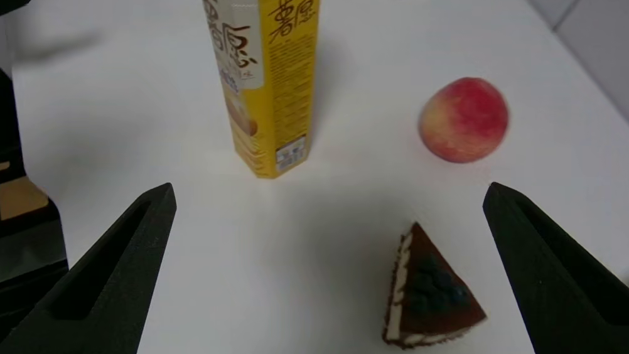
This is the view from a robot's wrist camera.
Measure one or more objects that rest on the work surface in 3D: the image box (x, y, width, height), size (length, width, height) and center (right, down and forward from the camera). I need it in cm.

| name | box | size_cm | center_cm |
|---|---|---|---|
| red peach | [419, 77, 89, 86] | [7.0, 5.8, 7.6] | [13.9, -4.4, 41.4] |

